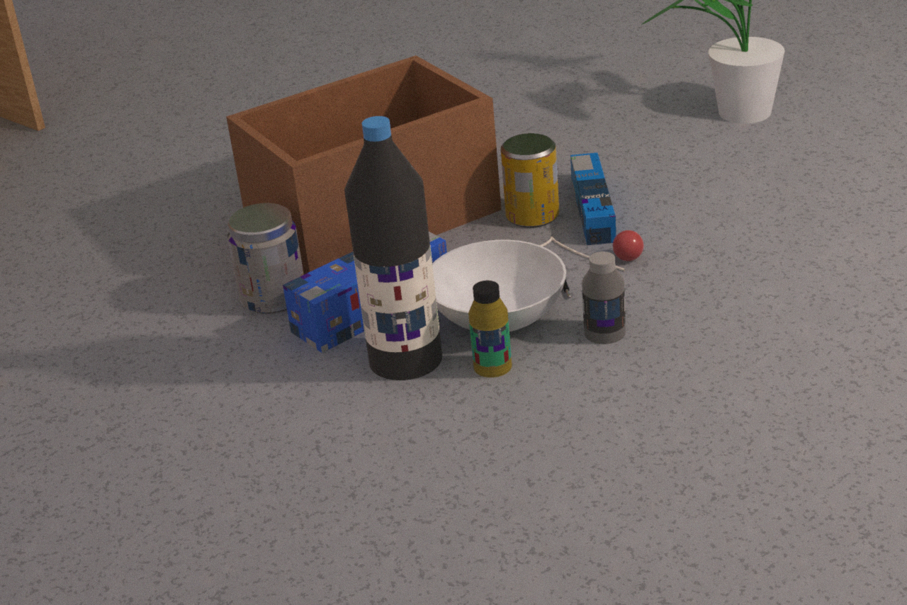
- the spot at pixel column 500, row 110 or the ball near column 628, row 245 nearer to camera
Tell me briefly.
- Going with the ball near column 628, row 245.
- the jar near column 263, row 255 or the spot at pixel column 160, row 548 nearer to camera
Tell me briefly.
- Going with the spot at pixel column 160, row 548.
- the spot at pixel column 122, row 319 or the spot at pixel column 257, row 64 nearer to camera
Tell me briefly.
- Going with the spot at pixel column 122, row 319.
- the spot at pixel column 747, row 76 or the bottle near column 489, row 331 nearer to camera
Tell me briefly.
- Going with the bottle near column 489, row 331.
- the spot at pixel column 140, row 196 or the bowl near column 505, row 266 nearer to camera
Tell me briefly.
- Going with the bowl near column 505, row 266.
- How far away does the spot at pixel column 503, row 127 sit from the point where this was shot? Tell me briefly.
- About 2.25 m.
